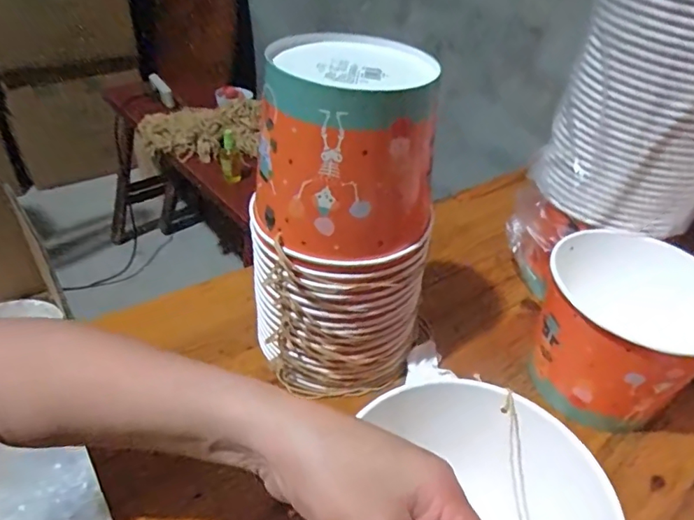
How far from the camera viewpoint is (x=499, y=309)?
0.596 metres

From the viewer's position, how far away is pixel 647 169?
0.461m

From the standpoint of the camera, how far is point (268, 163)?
15.43 inches

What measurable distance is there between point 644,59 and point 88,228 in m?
1.667

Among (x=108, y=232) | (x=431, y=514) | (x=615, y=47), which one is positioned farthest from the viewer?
(x=108, y=232)

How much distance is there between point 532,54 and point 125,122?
1.255 m

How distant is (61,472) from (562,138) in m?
0.706

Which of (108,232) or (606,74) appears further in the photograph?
(108,232)

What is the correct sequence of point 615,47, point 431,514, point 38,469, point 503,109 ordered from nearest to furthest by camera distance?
1. point 431,514
2. point 615,47
3. point 38,469
4. point 503,109

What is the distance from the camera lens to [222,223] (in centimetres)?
176.0

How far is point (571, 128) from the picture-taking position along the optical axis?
492mm

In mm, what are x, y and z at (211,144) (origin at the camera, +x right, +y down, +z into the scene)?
(-335, -288, 1270)

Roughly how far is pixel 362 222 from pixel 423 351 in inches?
7.75

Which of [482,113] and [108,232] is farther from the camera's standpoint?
[108,232]

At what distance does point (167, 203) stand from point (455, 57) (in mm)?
1128

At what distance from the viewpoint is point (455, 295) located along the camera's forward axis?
611 millimetres

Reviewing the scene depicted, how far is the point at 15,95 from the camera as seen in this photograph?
159.4 cm

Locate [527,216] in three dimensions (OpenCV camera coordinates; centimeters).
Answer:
(21.9, -5.3, 59.8)

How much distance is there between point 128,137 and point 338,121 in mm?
1574

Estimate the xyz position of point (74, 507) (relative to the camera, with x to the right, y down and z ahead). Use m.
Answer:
(-0.318, 0.290, 0.608)

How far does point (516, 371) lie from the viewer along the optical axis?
0.516 metres

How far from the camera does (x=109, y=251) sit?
173.1cm

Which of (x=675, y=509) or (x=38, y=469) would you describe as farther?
(x=38, y=469)
